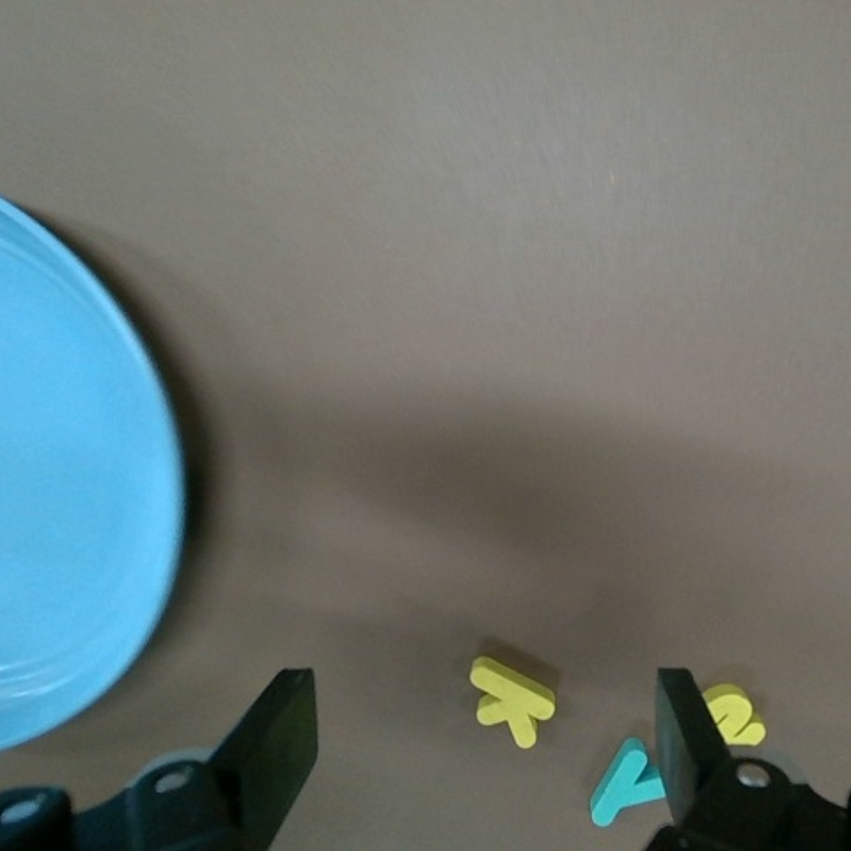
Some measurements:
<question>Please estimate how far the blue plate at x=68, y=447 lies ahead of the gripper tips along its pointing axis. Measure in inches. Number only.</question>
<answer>2.9</answer>
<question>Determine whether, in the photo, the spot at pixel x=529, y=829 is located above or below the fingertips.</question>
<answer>below</answer>
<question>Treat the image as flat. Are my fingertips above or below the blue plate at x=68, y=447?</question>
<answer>below</answer>
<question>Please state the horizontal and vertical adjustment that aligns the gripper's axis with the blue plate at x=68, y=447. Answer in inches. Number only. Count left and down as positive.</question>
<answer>[5.8, -2.0]</answer>
